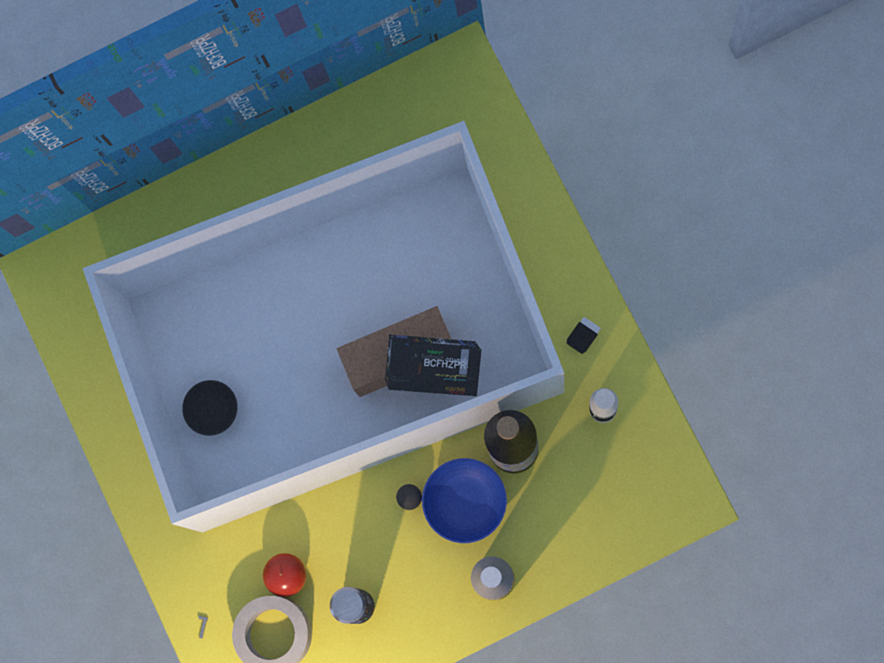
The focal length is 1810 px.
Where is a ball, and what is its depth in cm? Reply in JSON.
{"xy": [409, 496], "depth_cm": 274.1}
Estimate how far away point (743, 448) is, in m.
3.56
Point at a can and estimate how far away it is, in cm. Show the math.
Pixel: (351, 605)
Edge pixels: (352, 587), (352, 623)
Size in pixels = 623 − 587 = 36 px
True size ≈ 5.2 cm
Distance = focal length × true size ÷ size in pixels = 1810 × 5.2 ÷ 36 = 261.4 cm
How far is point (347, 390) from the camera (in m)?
2.81
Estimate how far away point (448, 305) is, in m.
2.82
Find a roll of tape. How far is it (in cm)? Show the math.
Pixel: (254, 612)
Edge pixels: (233, 629), (311, 629)
Size in pixels = 311 − 233 = 78 px
True size ≈ 11.8 cm
Distance = focal length × true size ÷ size in pixels = 1810 × 11.8 ÷ 78 = 273.8 cm
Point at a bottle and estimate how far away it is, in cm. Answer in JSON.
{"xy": [603, 405], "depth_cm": 265.9}
